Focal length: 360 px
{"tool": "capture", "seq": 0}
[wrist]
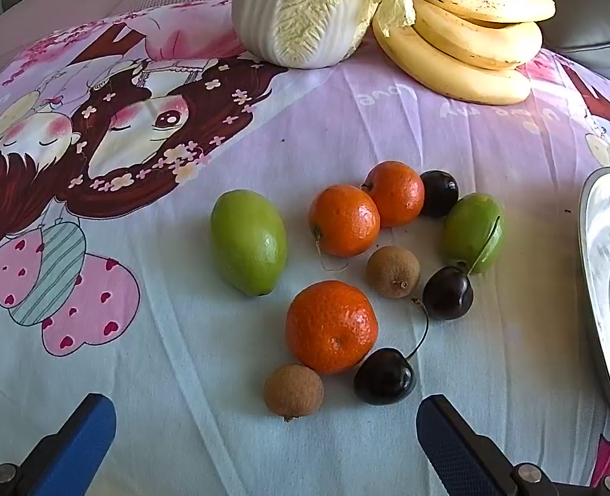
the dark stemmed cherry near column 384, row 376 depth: 14 cm
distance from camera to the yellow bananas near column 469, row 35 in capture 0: 23 cm
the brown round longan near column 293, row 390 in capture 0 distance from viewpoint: 14 cm
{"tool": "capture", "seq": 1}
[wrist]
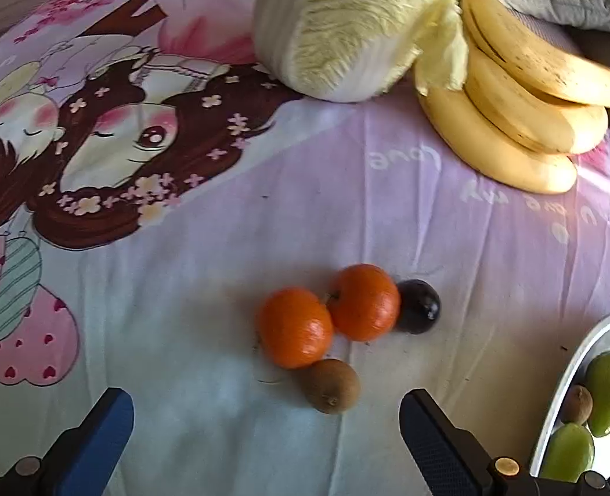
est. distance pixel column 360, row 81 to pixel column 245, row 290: 15 cm
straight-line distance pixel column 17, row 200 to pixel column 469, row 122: 32 cm
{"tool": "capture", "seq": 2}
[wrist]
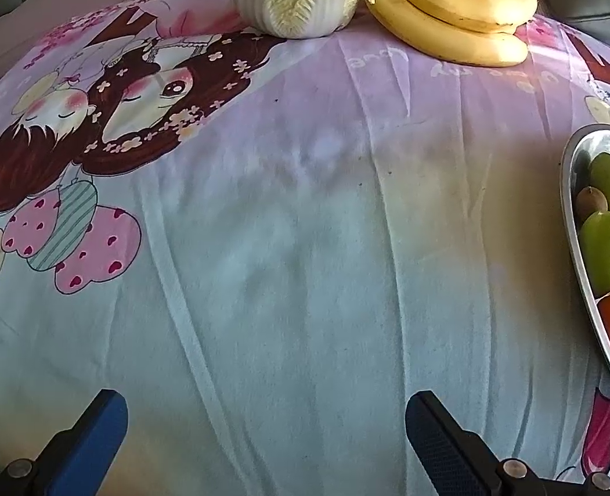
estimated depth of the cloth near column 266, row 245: 19 cm
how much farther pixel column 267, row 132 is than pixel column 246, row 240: 4 cm
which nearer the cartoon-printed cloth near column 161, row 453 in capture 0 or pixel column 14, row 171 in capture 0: the cartoon-printed cloth near column 161, row 453 in capture 0
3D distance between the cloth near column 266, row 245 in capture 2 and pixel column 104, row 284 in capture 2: 10 cm
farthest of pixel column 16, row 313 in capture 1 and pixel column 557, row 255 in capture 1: pixel column 557, row 255 in capture 1
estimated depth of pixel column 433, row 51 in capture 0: 25 cm
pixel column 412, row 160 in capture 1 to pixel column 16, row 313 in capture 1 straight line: 27 cm
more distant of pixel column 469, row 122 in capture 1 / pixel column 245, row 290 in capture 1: pixel column 469, row 122 in capture 1
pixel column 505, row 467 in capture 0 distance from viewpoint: 7 cm
